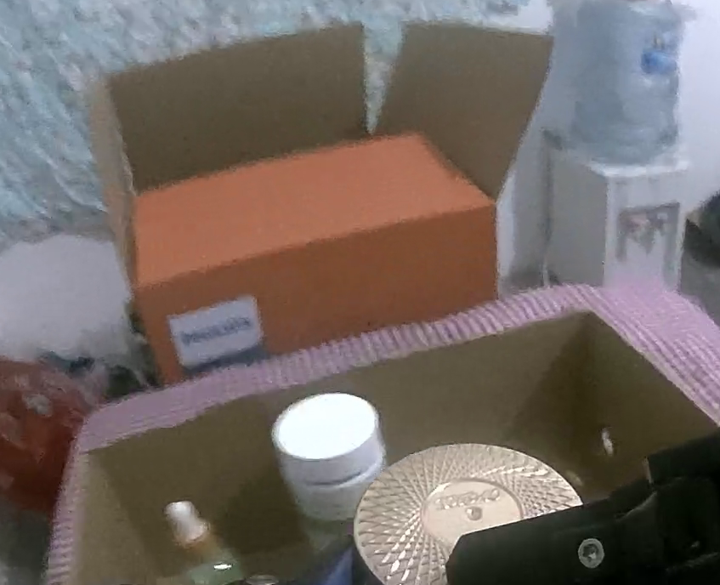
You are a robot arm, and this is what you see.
From where the camera stands, is point [257, 105] or the open cardboard box near [649, 379] closer? The nearer one is the open cardboard box near [649, 379].
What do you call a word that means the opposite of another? An antonym
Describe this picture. A black gripper reaches over an open box lined around the rim with pinkish-purple fabric and holding a white jar, a round gold item and a small bottle, with an orange box and a water dispenser behind.
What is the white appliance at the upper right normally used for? It is used to dispense drinking water.
What distance is point [710, 343] from the camera at? Around 47.7 cm.
How far does point [253, 212] lie from the point of view of this shot? Looks like 72.2 cm.
Between point [717, 125] and the orange box near [316, 244], which is at greater depth? Point [717, 125] is the more distant one.
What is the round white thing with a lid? A white jar
